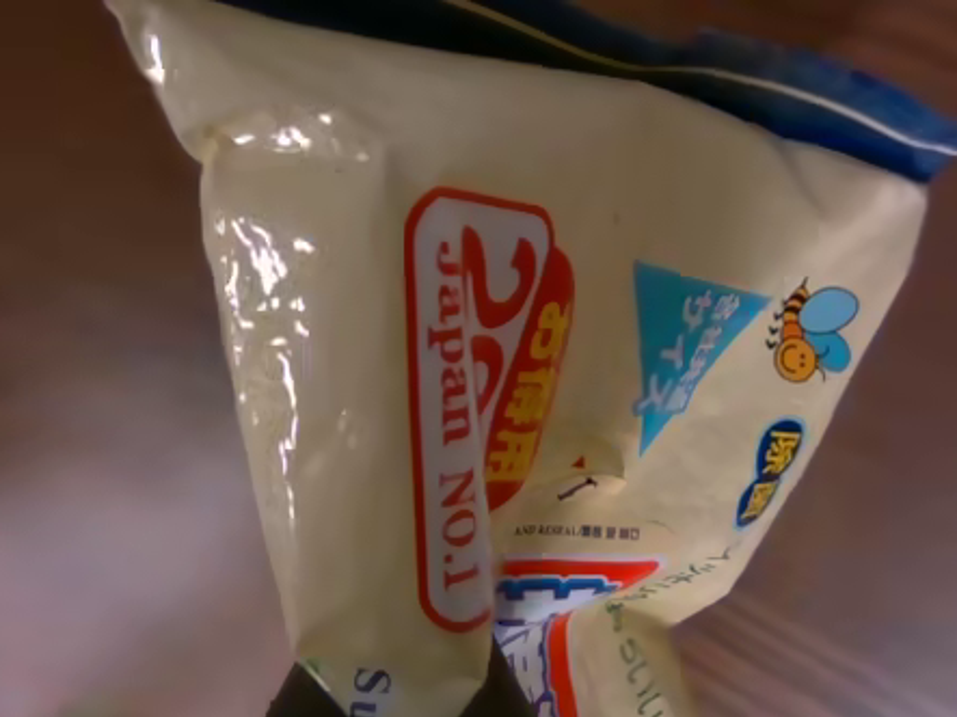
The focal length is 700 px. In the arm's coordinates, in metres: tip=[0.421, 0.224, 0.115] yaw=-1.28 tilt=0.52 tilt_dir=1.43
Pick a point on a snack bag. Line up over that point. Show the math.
Snack bag: pixel (580, 411)
Spot straight below the gripper: (488, 545)
Offset right in the picture: about 0.013 m
Offset up in the picture: about 0.024 m
Picture right, in the arm's axes = (cos(yaw), sin(yaw)) = (cos(-1.28), sin(-1.28)) = (0.287, -0.958)
Picture up, in the arm's axes = (-sin(yaw), cos(yaw)) = (0.958, 0.287)
Move = offset right * picture right + offset up * picture up = 0.013 * (0.287, -0.958) + 0.024 * (0.958, 0.287) = (0.027, -0.006) m
Target = tip + move = (0.421, 0.224) + (0.027, -0.006) = (0.448, 0.218) m
Distance to move = sqrt(0.027^2 + (-0.006)^2) = 0.028 m
Lined up before moving (within 0.02 m)? 0.028 >= 0.02, so no
